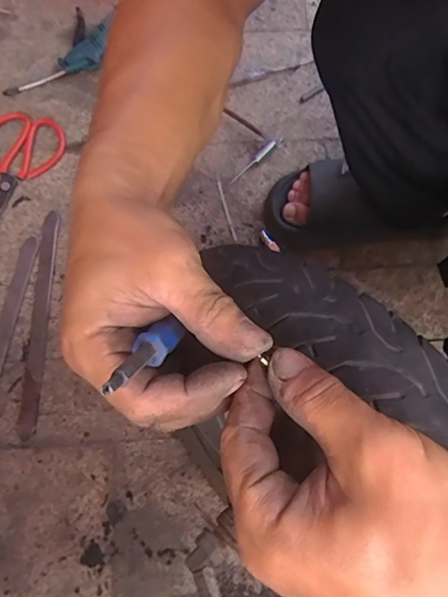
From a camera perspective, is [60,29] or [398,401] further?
[60,29]

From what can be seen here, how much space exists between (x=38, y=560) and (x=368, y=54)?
22.25 inches

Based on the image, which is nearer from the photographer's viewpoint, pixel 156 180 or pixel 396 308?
pixel 156 180

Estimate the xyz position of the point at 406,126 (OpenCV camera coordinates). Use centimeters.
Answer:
(12.4, -11.7, 31.4)

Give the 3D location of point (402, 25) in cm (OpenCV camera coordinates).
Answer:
(9.6, -14.6, 24.7)

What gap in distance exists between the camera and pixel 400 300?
599 mm

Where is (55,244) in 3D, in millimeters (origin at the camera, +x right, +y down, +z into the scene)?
(-221, -70, 606)

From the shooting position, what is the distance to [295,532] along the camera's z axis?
148mm

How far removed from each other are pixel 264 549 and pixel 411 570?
4.5 centimetres

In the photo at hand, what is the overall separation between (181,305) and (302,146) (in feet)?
1.747

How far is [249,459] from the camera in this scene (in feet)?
0.553

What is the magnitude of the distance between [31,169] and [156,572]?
52.7cm

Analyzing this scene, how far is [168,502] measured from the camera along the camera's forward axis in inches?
20.59

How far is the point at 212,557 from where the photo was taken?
321mm

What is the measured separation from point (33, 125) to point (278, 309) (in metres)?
0.562

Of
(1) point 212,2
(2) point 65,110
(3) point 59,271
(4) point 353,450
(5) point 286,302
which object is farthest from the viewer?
(2) point 65,110

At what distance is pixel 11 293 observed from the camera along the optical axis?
1.915 ft

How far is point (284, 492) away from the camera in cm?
16.0

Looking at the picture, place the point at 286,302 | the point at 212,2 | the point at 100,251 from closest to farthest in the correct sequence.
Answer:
1. the point at 100,251
2. the point at 286,302
3. the point at 212,2

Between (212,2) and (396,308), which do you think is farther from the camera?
(396,308)

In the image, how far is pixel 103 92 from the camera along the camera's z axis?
269 millimetres

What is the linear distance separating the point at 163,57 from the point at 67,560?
1.660 feet

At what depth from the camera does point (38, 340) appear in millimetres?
567
